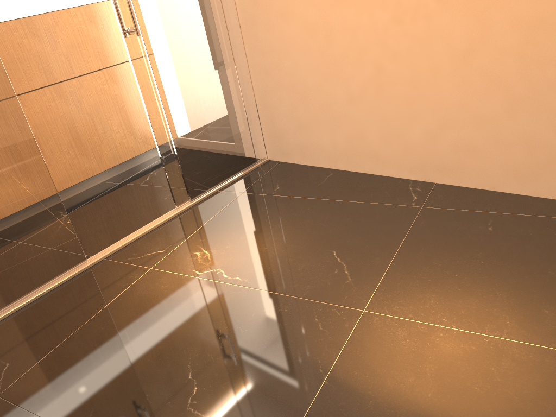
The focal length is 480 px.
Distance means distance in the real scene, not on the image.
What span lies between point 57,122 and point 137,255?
5.39 feet

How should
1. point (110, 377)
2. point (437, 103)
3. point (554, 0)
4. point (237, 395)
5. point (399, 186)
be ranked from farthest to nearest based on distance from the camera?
point (399, 186), point (437, 103), point (554, 0), point (110, 377), point (237, 395)

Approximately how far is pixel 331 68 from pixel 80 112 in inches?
86.3

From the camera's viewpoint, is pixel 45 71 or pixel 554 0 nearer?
pixel 554 0

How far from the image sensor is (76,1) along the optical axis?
3.91 meters

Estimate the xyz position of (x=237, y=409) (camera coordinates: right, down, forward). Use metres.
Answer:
(-0.15, 0.76, 1.81)

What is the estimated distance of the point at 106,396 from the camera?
200 cm

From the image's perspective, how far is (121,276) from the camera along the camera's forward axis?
112 inches

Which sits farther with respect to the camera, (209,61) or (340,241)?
(209,61)

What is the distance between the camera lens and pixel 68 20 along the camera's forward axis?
3877 mm

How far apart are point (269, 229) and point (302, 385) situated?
129 cm

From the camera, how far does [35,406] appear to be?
2.02m

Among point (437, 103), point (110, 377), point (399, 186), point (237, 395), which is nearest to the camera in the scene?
point (237, 395)

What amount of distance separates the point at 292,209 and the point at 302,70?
3.37ft

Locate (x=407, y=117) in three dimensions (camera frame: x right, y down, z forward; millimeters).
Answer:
(828, -585, 3077)

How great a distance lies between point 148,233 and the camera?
328cm

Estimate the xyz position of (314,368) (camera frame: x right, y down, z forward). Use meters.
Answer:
(0.14, 0.64, 1.92)

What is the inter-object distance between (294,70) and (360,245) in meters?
1.51

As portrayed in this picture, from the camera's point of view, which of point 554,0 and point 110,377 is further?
point 554,0

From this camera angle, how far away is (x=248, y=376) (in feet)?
6.41

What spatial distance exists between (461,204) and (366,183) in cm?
70

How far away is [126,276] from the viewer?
2.83 meters

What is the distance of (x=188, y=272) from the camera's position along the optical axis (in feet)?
8.98
